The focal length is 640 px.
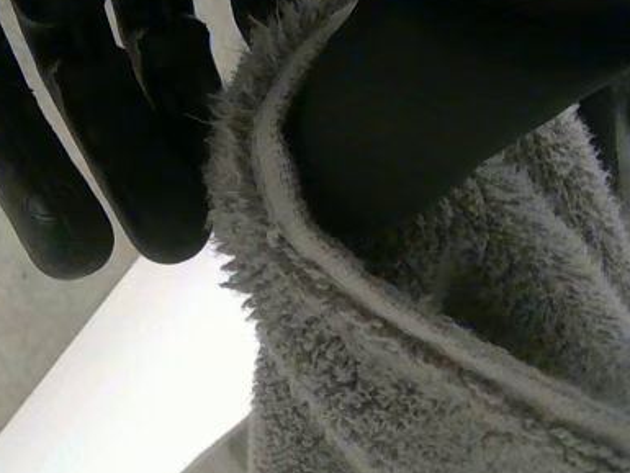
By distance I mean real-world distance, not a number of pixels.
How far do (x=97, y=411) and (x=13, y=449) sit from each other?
0.16 meters

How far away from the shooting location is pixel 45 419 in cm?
67.6

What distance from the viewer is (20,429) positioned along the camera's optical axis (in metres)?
0.70

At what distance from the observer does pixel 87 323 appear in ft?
2.59

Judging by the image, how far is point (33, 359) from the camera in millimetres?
758

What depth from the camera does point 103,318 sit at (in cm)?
76.3

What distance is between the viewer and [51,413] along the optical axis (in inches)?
26.77

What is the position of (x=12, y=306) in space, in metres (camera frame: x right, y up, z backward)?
(-0.367, -0.085, -0.739)

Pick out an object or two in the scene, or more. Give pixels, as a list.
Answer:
- towel [488, 411]

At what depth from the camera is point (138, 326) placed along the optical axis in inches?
26.74

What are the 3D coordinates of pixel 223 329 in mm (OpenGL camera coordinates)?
(-81, -82, -557)

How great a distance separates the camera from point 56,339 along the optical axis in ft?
2.53
